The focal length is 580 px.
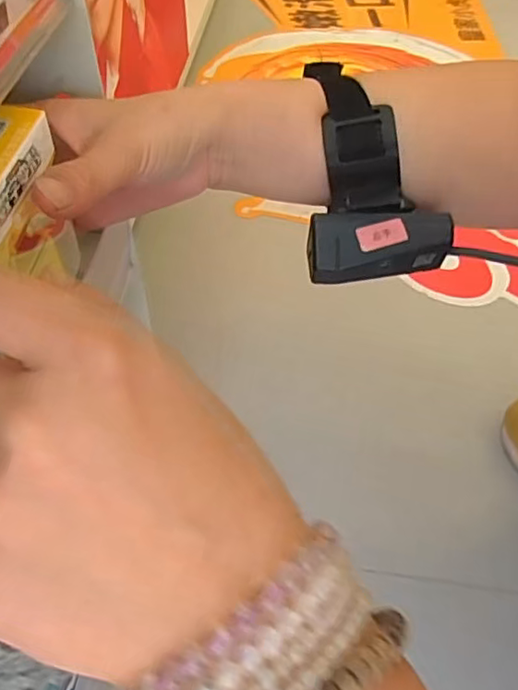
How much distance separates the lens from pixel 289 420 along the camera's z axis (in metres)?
0.663

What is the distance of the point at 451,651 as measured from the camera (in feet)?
1.774

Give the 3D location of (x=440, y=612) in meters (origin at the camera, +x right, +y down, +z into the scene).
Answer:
(0.155, 0.227, 0.556)

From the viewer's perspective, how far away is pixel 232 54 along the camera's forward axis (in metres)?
1.141

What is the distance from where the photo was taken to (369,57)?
1.155m

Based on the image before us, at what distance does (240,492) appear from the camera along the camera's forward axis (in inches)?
5.75

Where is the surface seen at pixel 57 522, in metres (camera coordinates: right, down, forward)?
(-0.043, 0.037, 0.128)

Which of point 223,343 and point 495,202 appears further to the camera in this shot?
point 223,343

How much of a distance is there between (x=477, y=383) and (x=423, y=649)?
28.8 cm

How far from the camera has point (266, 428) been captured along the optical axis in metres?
0.655

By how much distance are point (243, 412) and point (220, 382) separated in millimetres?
44

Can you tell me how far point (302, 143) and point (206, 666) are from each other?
0.746 feet

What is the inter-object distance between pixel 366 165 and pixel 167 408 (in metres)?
0.194

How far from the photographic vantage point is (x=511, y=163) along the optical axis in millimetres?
295

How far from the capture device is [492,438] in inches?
25.95

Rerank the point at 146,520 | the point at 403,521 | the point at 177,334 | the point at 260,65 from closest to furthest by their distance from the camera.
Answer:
the point at 146,520 → the point at 403,521 → the point at 177,334 → the point at 260,65

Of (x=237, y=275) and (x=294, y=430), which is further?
(x=237, y=275)

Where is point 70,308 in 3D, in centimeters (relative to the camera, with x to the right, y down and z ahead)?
(-4.5, -0.9, 13.6)

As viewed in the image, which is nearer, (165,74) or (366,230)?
(366,230)

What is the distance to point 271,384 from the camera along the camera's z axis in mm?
685

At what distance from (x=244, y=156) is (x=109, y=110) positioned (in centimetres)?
7.0

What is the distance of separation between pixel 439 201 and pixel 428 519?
0.389m

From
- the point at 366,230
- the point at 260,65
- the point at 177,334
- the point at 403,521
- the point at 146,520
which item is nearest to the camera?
the point at 146,520
